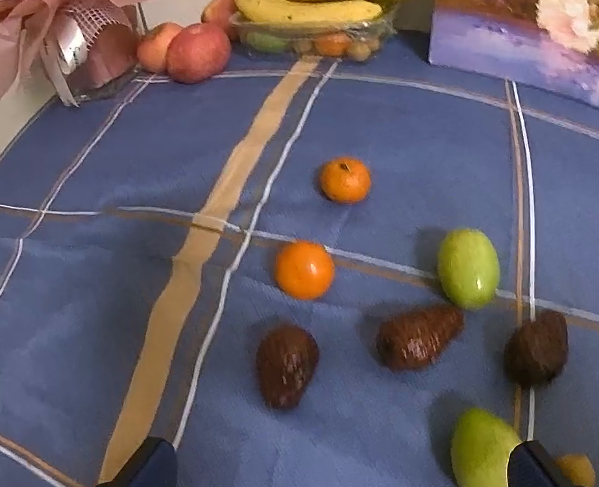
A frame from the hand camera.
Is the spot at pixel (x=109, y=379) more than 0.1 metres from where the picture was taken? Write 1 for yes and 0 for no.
1
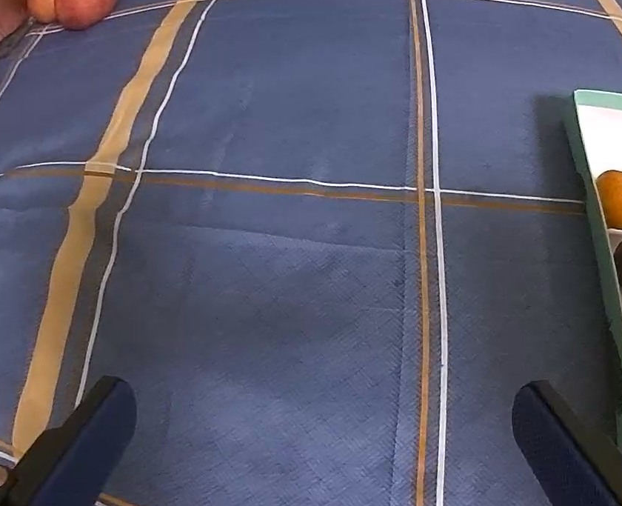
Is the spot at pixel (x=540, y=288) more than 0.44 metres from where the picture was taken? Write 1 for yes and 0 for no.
0
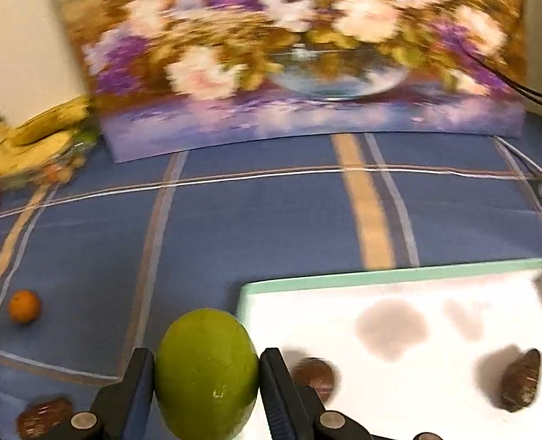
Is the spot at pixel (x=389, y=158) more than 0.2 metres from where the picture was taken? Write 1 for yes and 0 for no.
1
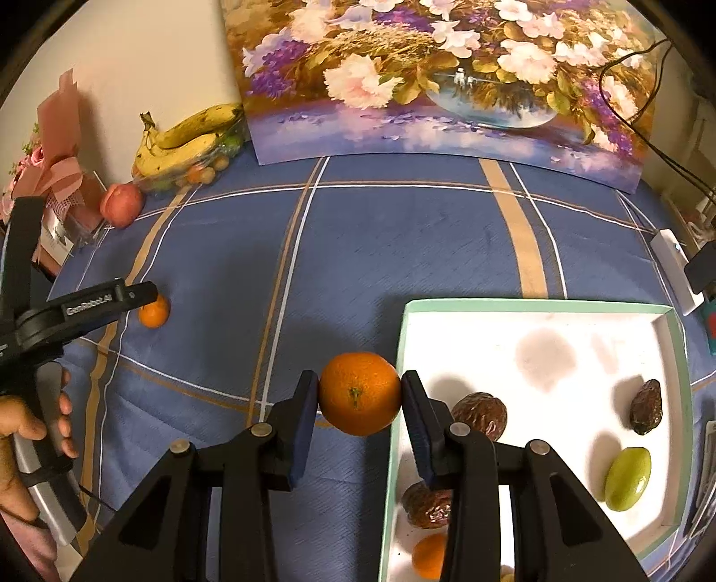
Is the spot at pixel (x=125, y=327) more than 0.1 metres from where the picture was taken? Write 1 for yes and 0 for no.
1
